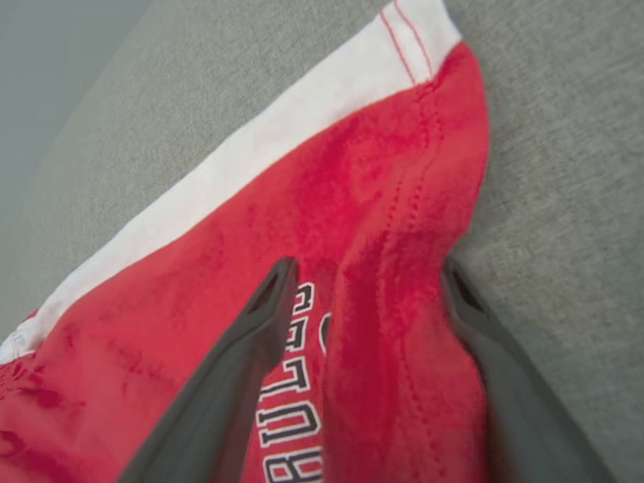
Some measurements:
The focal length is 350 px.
Prompt: how far is it the shorts at (323, 197) to the spot at (277, 66)
Measure in inches.
Response: 2.7 inches

Prompt: Compare the depth of the shorts at (323, 197) and the spot at (75, 70). Which is farther?
Response: The spot at (75, 70)

Prompt: What is the distance between the camera and the spot at (277, 66)? Measure in inches.
Response: 5.5 inches

Prompt: Quick one: how much further out is the spot at (207, 40) than the spot at (561, 255)? Measure in inches.
Response: 3.9 inches

Prompt: Could you estimate how far the spot at (519, 233) is from the camera? Measure in inches.
Response: 3.3 inches

